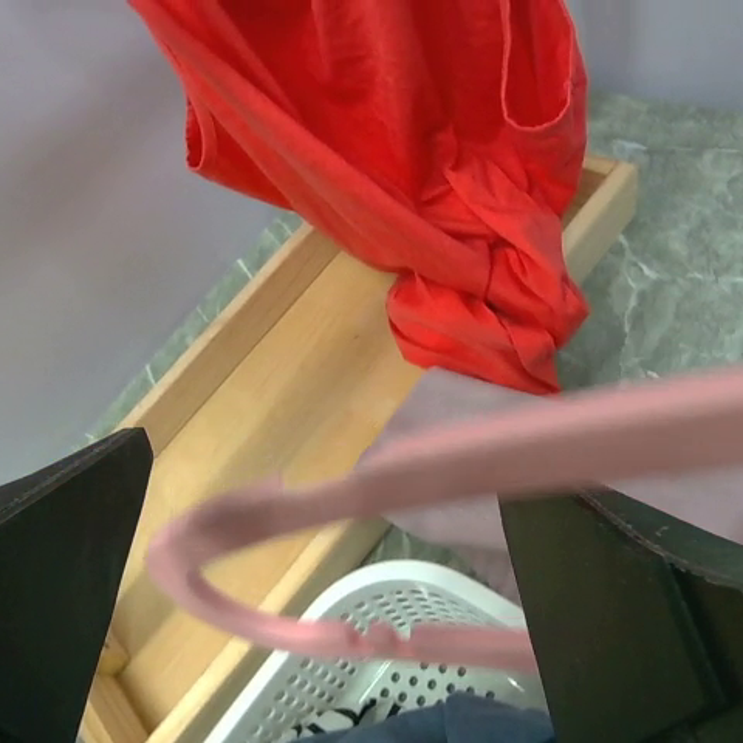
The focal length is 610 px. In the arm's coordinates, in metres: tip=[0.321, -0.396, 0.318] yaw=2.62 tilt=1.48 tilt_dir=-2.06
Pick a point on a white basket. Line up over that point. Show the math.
White basket: pixel (400, 592)
Spot straight below the gripper: (483, 630)
Offset right in the picture ≈ -0.046 m
Offset up in the picture ≈ 0.024 m
Picture right, in the arm's axes = (cos(yaw), sin(yaw)) = (cos(2.62), sin(2.62)) = (-0.867, 0.498)
Picture up, in the arm's axes = (-sin(yaw), cos(yaw)) = (-0.498, -0.867)
Move = offset right × picture right + offset up × picture up = -0.046 × (-0.867, 0.498) + 0.024 × (-0.498, -0.867) = (0.028, -0.044) m
New position = tip + move = (0.321, -0.396) + (0.028, -0.044) = (0.349, -0.440) m
Distance to move = √(0.028² + (-0.044)²) = 0.052 m
Lined up to begin with (within 0.02 m)? 0.052 ≥ 0.02, so no
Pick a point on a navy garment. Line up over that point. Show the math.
Navy garment: pixel (465, 719)
Spot straight below the gripper: (483, 630)
Offset right in the picture ≈ -0.006 m
Offset up in the picture ≈ -0.045 m
Picture right, in the arm's axes = (cos(yaw), sin(yaw)) = (cos(2.62), sin(2.62)) = (-0.867, 0.498)
Picture up, in the arm's axes = (-sin(yaw), cos(yaw)) = (-0.498, -0.867)
Move = offset right × picture right + offset up × picture up = -0.006 × (-0.867, 0.498) + (-0.045) × (-0.498, -0.867) = (0.028, 0.036) m
New position = tip + move = (0.321, -0.396) + (0.028, 0.036) = (0.349, -0.360) m
Distance to move = √(0.028² + 0.036²) = 0.046 m
Lined up to begin with (within 0.02 m)? 0.046 ≥ 0.02, so no
